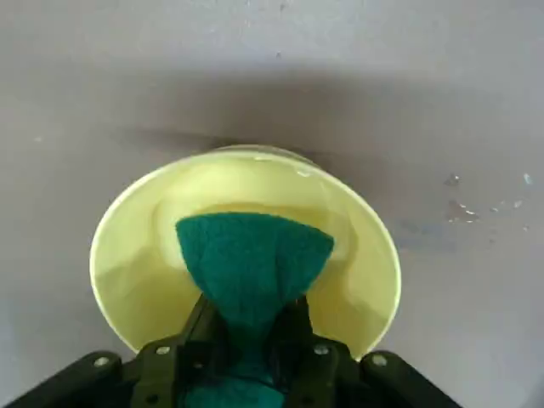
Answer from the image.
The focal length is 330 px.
Estimate the camera's range to the sponge at (250,263).
12.4 centimetres

Say which is more distant from the camera: pixel (208,322) or the yellow bowl at (127,255).
the yellow bowl at (127,255)

From this vantage point, how far off is pixel (187,150)?
14.9 centimetres

What distance is pixel (1,145) from the camera at?
14.9 centimetres

Order pixel (470,136) and pixel (24,376) by distance to the camera: which is closest?
pixel (470,136)

Pixel (488,293) and pixel (520,53): which one is nearer to the camera?
pixel (520,53)

How much distance lies between the yellow bowl at (127,255) and pixel (187,150), point to point?
5.4 centimetres

